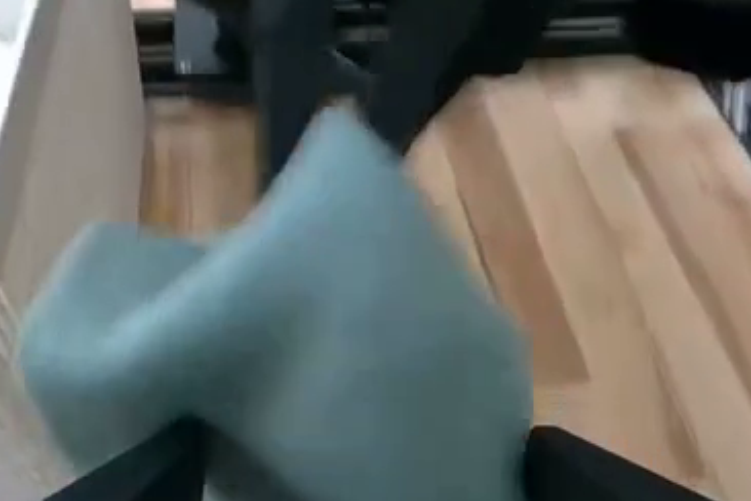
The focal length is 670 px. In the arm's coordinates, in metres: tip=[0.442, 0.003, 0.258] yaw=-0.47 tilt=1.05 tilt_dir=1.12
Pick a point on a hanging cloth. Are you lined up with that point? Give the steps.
Hanging cloth: pixel (304, 387)
Where the gripper would land if it went straight down: (369, 465)
Gap right in the picture: about -0.010 m
Gap up in the picture: about 0.003 m
Picture right, in the arm's axes = (cos(yaw), sin(yaw)) = (cos(-0.47), sin(-0.47)) = (0.892, -0.453)
Picture up, in the arm's axes = (-sin(yaw), cos(yaw)) = (0.453, 0.892)
Move = gap right * picture right + gap up * picture up = -0.010 * (0.892, -0.453) + 0.003 * (0.453, 0.892) = (-0.008, 0.007) m
New position = tip + move = (0.442, 0.003) + (-0.008, 0.007) = (0.434, 0.010) m
Distance to move = sqrt((-0.008)^2 + 0.007^2) = 0.011 m
Lined up (within 0.02 m)? 0.011 < 0.02, so yes
